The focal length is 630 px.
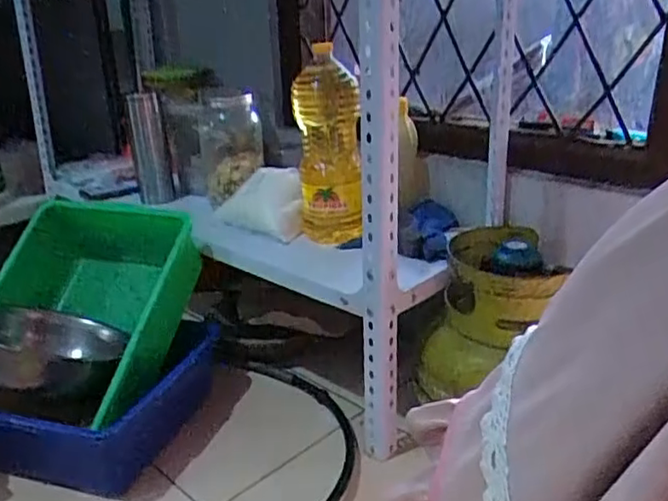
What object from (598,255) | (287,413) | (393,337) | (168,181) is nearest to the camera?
(598,255)

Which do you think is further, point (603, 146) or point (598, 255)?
point (603, 146)

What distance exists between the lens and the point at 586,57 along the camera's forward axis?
2.845ft

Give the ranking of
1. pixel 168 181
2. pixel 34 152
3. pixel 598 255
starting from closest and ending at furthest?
1. pixel 598 255
2. pixel 168 181
3. pixel 34 152

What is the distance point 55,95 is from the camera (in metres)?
1.39

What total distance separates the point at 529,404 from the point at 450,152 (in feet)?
2.54

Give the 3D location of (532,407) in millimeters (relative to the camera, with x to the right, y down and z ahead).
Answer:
(85, 67, 269)

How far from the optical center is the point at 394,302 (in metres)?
0.82

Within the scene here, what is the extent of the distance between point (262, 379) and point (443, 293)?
0.38m

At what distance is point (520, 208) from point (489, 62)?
0.701ft

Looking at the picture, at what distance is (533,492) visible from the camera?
247mm

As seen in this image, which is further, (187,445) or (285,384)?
(285,384)

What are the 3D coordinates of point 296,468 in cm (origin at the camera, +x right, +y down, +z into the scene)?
(-5.2, 30.6, 88.2)

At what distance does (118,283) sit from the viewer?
1.09 metres

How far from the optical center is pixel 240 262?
1.00 metres

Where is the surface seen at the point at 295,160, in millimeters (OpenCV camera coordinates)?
(-76, -177, 1236)

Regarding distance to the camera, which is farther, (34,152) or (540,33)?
(34,152)

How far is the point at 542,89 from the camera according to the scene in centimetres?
86.8

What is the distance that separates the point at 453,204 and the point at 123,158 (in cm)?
72.7

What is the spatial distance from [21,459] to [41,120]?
0.84 m

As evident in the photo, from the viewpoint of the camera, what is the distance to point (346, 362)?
1086 millimetres

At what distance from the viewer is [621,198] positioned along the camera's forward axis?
841 mm

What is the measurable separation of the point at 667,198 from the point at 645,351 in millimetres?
64
